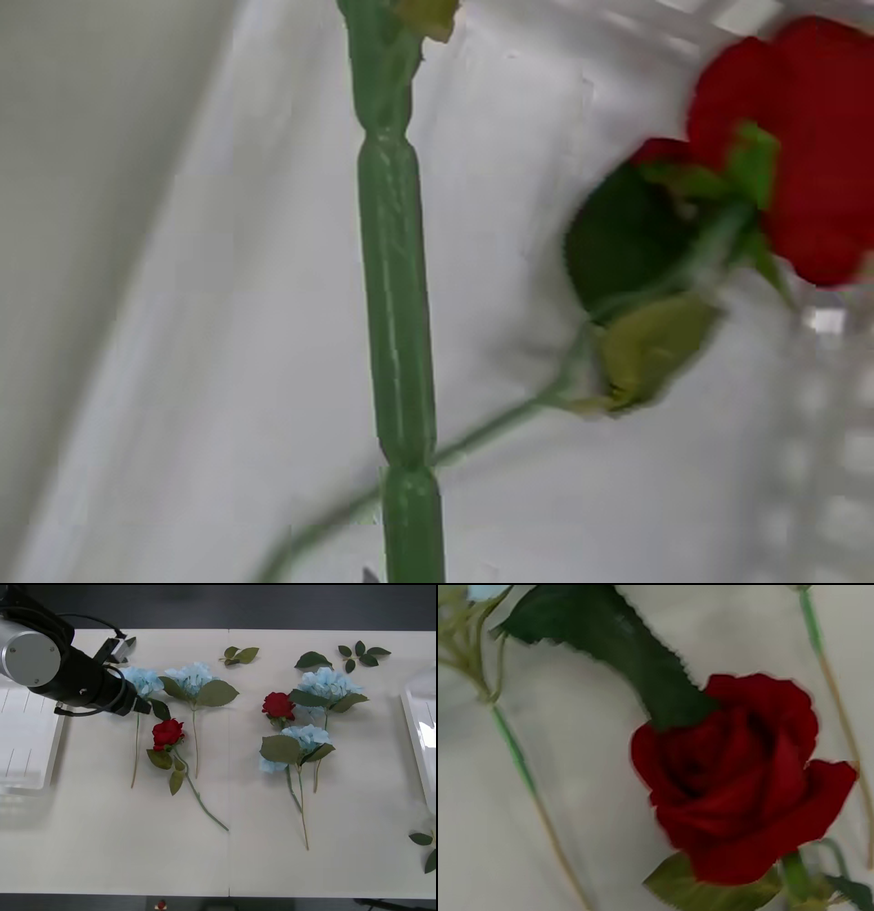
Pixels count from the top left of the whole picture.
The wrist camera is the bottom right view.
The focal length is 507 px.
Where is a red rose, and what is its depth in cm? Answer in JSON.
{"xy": [743, 775], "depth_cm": 19.2}
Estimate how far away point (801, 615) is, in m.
0.269
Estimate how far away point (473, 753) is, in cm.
23.3
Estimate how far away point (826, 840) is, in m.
0.282
